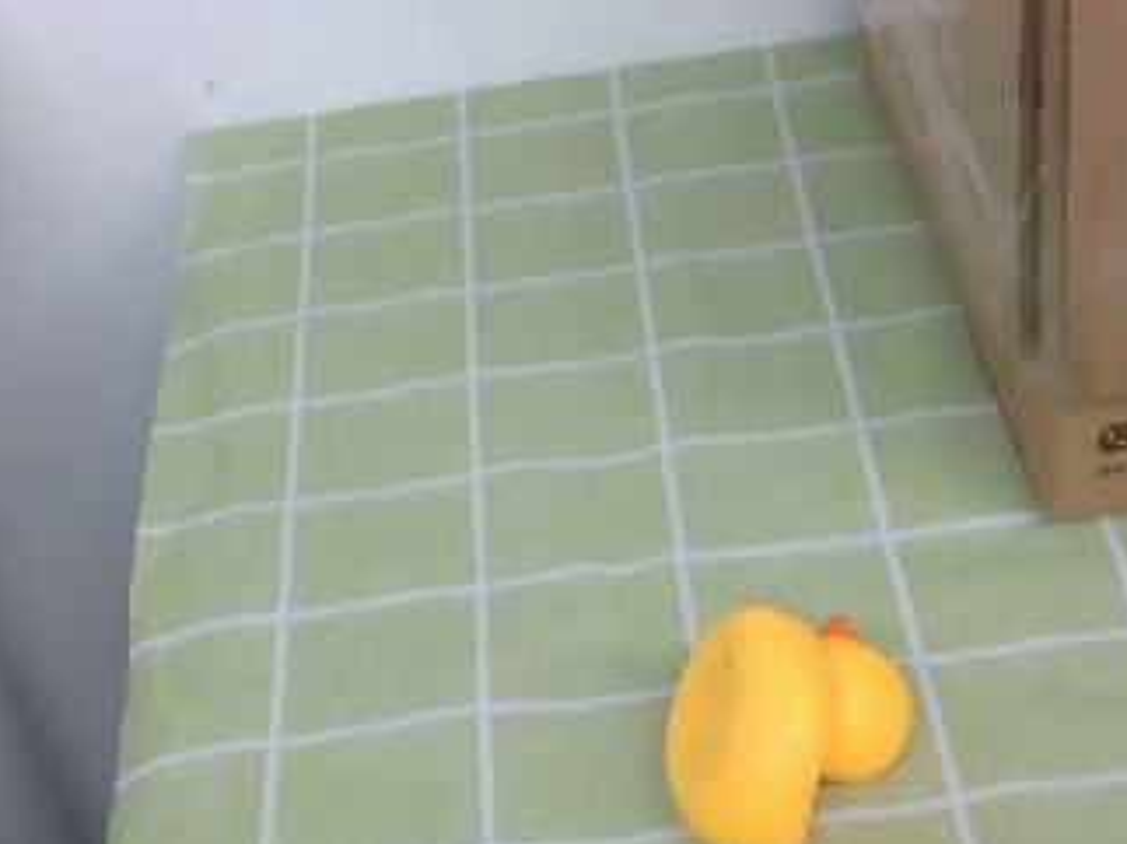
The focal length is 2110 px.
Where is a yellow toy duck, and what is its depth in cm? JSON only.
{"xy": [785, 705], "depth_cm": 42.0}
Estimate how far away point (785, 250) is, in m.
0.59
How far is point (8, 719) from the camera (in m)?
0.77
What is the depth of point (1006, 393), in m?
0.51
